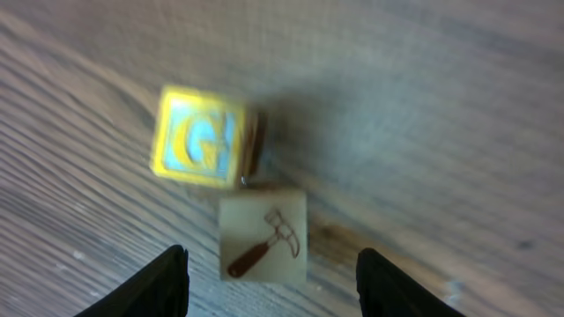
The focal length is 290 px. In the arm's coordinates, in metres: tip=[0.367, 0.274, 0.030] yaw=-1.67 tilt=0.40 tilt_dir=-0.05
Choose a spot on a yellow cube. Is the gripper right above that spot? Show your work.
Yellow cube: pixel (206, 124)
Where the gripper would land: (278, 259)
Gap right in the picture ~ -0.025 m
Gap up in the picture ~ 0.046 m
Picture right, in the arm's axes = (cos(yaw), sin(yaw)) = (cos(-1.67), sin(-1.67)) = (-0.099, -0.995)
Picture up, in the arm's axes = (-sin(yaw), cos(yaw)) = (0.995, -0.099)
Move = gap right * picture right + gap up * picture up = -0.025 * (-0.099, -0.995) + 0.046 * (0.995, -0.099) = (0.048, 0.020) m
Goal = tip + move = (0.367, 0.274) + (0.048, 0.020) = (0.415, 0.294) m
Distance to move = sqrt(0.048**2 + 0.020**2) = 0.052 m
Lined up (within 0.02 m)? 0.052 >= 0.02, so no
